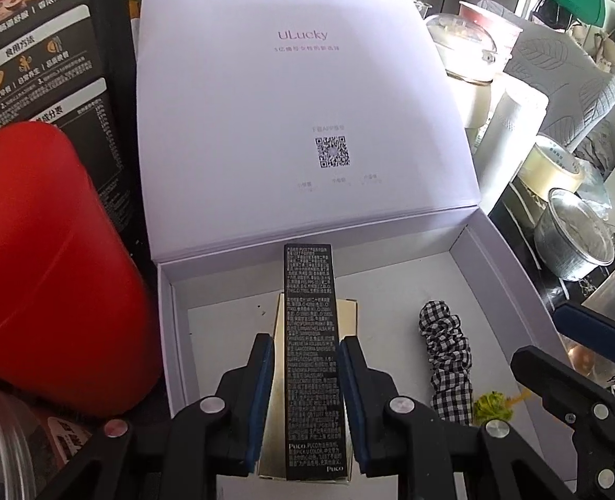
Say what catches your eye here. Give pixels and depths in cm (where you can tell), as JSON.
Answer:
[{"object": "red canister", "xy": [28, 273], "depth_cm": 7.0}, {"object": "black pouch", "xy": [18, 38]}, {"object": "open white gift box", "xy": [180, 326]}, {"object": "long black carton", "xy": [311, 357], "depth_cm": 13.6}, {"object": "gold box", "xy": [274, 447], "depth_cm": 12.6}]

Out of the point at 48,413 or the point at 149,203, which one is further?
the point at 149,203

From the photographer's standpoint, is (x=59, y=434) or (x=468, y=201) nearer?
(x=59, y=434)

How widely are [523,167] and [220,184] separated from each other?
0.372 meters

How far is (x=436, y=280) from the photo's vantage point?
235 mm

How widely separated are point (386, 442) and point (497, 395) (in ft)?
0.490

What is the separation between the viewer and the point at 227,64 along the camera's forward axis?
171mm

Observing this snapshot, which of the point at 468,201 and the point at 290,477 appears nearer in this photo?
the point at 290,477

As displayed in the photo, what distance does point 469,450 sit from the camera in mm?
61

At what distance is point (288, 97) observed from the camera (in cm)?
17.9

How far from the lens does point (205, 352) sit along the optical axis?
0.188 metres

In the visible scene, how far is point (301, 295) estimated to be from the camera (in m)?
0.153

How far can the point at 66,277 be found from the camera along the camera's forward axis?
87 mm

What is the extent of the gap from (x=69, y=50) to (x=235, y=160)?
0.122 meters

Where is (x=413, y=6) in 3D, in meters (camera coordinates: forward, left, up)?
(0.207, -0.092, 0.211)

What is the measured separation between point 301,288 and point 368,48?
17.3 cm

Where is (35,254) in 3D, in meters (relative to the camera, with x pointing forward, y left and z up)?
(0.072, 0.083, 0.000)

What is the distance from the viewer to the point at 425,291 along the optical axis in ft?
0.750
